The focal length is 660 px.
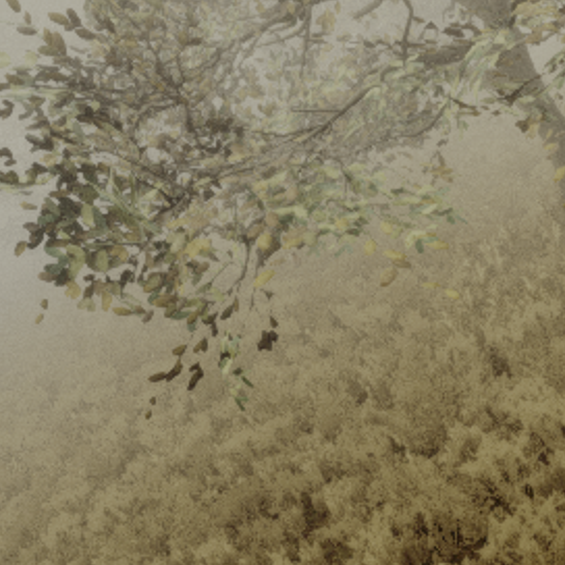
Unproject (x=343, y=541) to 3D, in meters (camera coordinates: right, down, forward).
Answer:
(0.59, 2.35, 6.14)

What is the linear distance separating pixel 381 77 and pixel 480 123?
43.3ft

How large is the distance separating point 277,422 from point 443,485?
2.88m

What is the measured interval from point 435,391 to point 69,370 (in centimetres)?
1095

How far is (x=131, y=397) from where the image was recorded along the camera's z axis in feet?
40.2

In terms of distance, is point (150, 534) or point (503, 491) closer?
point (503, 491)

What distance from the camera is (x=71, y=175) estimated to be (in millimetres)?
6072

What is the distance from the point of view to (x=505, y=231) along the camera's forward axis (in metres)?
9.91

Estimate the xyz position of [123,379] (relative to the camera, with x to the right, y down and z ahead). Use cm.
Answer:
(-310, 192, 1392)

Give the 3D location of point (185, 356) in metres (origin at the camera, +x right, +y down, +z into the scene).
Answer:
(-1.78, 1.40, 13.21)

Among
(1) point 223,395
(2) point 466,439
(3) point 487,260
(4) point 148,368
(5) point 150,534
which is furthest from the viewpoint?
(4) point 148,368

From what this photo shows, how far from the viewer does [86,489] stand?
9.24m

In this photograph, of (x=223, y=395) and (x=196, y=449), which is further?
(x=223, y=395)

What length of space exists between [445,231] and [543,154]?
11.4 ft

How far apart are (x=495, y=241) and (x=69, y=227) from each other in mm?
6222

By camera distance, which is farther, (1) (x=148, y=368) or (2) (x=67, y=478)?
(1) (x=148, y=368)

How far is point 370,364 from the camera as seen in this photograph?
8861 millimetres

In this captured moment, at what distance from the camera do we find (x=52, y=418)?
13.0 meters

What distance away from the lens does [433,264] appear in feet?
38.4

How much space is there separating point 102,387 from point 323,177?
23.3 feet

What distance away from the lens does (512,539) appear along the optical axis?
15.4 feet

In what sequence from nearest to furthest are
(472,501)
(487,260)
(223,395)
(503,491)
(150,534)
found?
(503,491)
(472,501)
(150,534)
(487,260)
(223,395)

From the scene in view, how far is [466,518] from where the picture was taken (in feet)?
17.8
